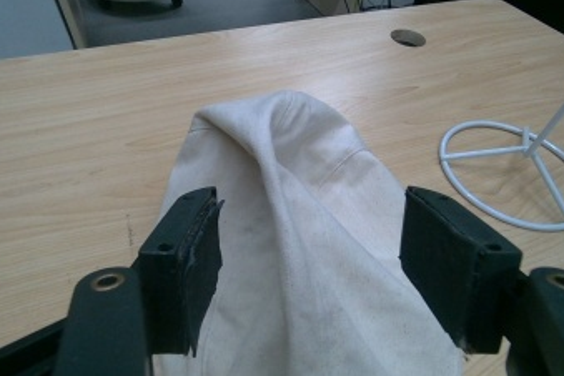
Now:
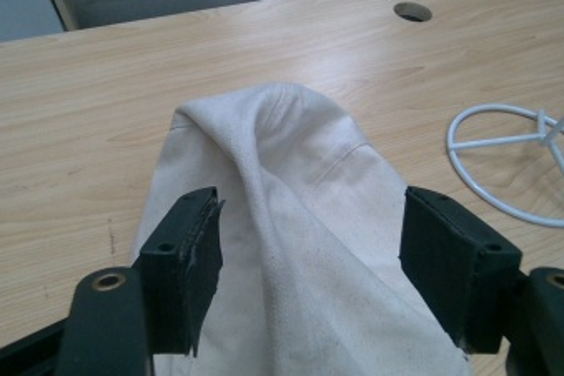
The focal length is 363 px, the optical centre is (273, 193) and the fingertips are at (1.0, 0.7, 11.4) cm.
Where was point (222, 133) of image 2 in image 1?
[241, 130]
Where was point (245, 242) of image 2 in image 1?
[256, 232]
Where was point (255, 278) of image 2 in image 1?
[267, 262]
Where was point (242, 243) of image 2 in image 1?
[252, 233]
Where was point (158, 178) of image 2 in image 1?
[176, 176]
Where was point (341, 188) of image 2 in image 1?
[343, 189]
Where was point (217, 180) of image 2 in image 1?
[229, 177]
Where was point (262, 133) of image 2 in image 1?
[275, 132]
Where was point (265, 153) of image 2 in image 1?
[278, 150]
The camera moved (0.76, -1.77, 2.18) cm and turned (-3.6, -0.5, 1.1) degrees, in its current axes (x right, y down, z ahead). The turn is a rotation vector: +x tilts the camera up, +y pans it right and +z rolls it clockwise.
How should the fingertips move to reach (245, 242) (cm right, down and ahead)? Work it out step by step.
In image 1: (256, 232)
Lens distortion: small
Without the rotation = (256, 232) rotated by (3.6, 0.5, -1.1) degrees = (260, 209)
Disparity in y = 209 − 242 = -33 px
Pixels from centre = 209 − 193 = 16 px
Depth = (focal length × move down − pixels from centre × move ahead) / disparity = (363 × (-1.77) − 16 × 2.18) / (-33) = (-642.51 − 34.88) / (-33) = -677.39 / (-33) = 20.5 cm
Right of the camera = (x − centre x) × depth / focal length = (245 − 273) × 20.5 / 363 = -1.6 cm
Down from the camera = (y − centre y) × depth / focal length = (242 − 193) × 20.5 / 363 = 2.8 cm
From the fingertips = (right, down, depth) − fingertips = (-1.6, 2.8, 20.5) − (1.0, 0.7, 11.4) = (-2.6, 2.1, 9.1) cm
Would closing now pinch that exact spot? no
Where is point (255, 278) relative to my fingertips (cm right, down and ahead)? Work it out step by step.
In image 1: (267, 262)
Lens distortion: small
Without the rotation = (267, 262) rotated by (3.6, 0.5, -1.1) degrees = (271, 239)
Disparity in y = 239 − 278 = -39 px
Pixels from centre = 239 − 193 = 46 px
Depth = (focal length × move down − pixels from centre × move ahead) / disparity = (363 × (-1.77) − 46 × 2.18) / (-39) = (-642.51 − 100.28) / (-39) = -742.79 / (-39) = 19.0 cm
Right of the camera = (x − centre x) × depth / focal length = (255 − 273) × 19.0 / 363 = -0.9 cm
Down from the camera = (y − centre y) × depth / focal length = (278 − 193) × 19.0 / 363 = 4.4 cm
From the fingertips = (right, down, depth) − fingertips = (-0.9, 4.4, 19.0) − (1.0, 0.7, 11.4) = (-1.9, 3.7, 7.6) cm
Would closing now pinch that exact spot? no
